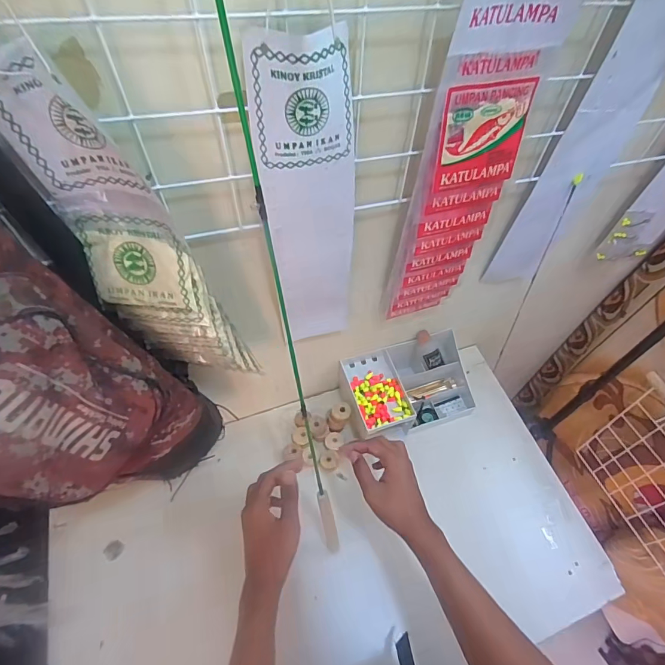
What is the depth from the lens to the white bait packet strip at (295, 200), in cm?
43.9
